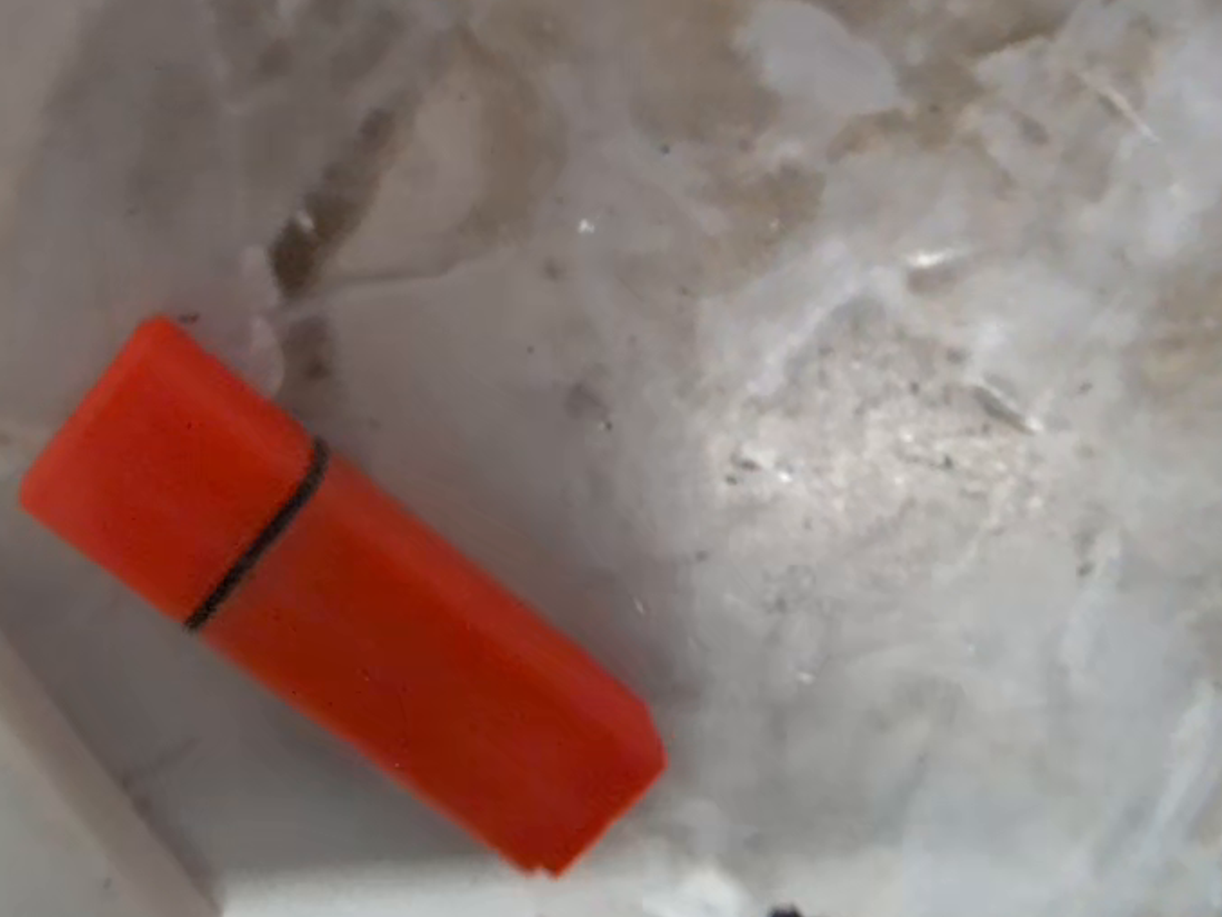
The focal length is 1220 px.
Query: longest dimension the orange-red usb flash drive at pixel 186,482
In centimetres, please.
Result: 5.4 centimetres
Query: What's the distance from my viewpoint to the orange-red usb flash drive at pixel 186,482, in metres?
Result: 0.091 metres
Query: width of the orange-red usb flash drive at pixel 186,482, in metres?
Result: 0.017 metres
